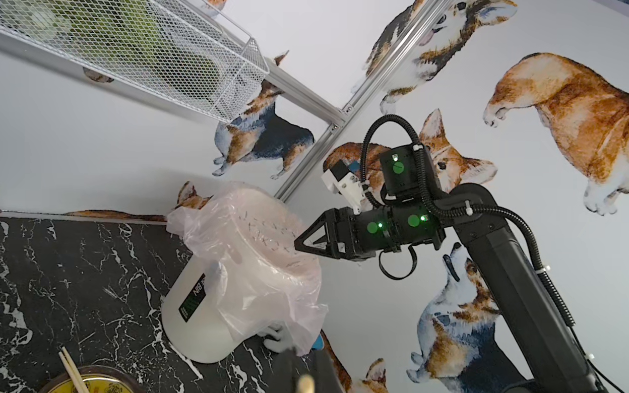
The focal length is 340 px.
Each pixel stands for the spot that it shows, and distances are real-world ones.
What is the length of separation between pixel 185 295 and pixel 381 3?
27.59 inches

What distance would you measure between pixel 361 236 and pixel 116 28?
38.3 centimetres

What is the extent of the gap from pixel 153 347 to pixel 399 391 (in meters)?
0.555

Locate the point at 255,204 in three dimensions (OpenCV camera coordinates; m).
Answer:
(-0.109, 0.012, 0.619)

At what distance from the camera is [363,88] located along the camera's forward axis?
0.915 m

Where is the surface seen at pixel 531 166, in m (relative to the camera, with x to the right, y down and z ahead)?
(0.453, -0.061, 0.719)

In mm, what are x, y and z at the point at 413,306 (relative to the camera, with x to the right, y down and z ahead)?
(230, 240, 812)

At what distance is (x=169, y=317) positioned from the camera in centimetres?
58.3

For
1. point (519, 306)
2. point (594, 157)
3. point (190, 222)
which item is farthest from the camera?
point (594, 157)

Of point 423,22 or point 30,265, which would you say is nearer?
point 30,265

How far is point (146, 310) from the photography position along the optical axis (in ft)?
1.941

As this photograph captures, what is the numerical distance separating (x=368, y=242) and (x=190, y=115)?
43.4 cm

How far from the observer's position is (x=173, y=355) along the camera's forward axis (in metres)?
0.566

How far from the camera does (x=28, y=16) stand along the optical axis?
0.311m

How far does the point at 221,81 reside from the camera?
48.7 centimetres

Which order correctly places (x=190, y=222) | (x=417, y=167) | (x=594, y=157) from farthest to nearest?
(x=594, y=157) → (x=190, y=222) → (x=417, y=167)

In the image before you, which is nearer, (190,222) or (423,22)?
(190,222)

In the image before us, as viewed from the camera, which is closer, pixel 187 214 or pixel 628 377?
pixel 187 214

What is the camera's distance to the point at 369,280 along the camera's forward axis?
0.879 metres

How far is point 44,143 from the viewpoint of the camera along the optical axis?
1.760 feet

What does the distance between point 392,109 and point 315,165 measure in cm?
26.3

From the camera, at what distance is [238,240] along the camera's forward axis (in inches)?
19.17

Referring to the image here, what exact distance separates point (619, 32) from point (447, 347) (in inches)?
27.05
